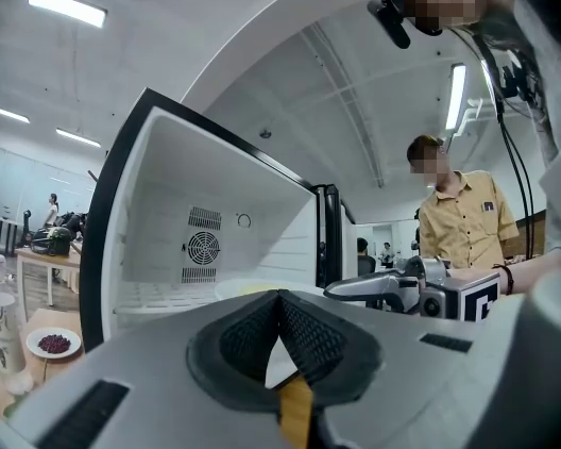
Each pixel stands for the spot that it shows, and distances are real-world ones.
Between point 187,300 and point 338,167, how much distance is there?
4475mm

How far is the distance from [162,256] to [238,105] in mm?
2862

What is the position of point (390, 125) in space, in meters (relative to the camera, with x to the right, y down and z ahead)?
(2.158, -1.891, 2.451)

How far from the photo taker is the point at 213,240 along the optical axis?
15.30 inches

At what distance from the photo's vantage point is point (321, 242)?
393 mm

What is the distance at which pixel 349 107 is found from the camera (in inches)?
86.35

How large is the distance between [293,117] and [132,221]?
300.2 cm

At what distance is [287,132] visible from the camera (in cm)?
287.1

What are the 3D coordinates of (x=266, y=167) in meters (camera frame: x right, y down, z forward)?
(-0.025, -0.100, 0.270)

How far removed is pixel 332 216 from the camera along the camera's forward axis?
0.379m

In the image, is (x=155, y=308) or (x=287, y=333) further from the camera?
(x=155, y=308)

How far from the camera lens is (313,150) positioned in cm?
339.9

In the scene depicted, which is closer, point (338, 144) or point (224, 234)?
point (224, 234)

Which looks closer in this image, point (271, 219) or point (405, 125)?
point (271, 219)

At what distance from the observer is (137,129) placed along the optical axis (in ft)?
0.390

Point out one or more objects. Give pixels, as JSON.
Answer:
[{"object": "plate", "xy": [241, 287]}]

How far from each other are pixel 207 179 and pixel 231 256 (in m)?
0.225

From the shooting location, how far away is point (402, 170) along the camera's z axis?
388.2 cm
